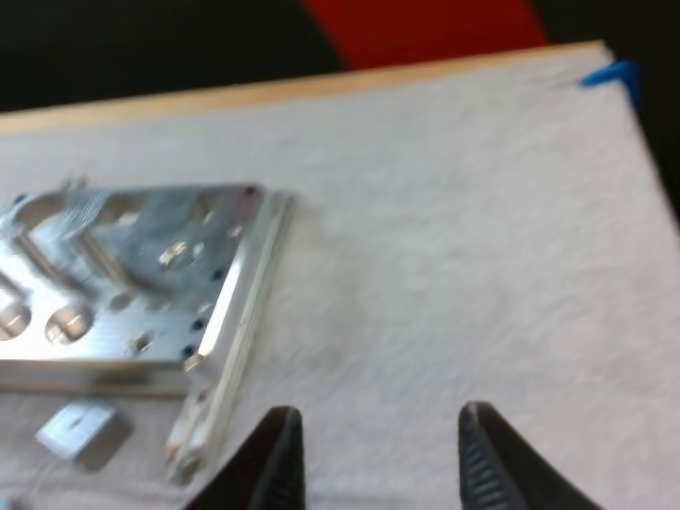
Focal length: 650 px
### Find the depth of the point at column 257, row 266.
Depth: 51.5 centimetres.

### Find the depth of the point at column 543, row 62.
Depth: 68.9 centimetres.

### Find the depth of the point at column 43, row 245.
Depth: 53.6 centimetres.

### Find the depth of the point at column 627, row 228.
Depth: 50.5 centimetres.

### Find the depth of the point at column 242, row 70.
Depth: 110.1 centimetres.

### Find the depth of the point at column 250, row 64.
Depth: 109.1 centimetres.

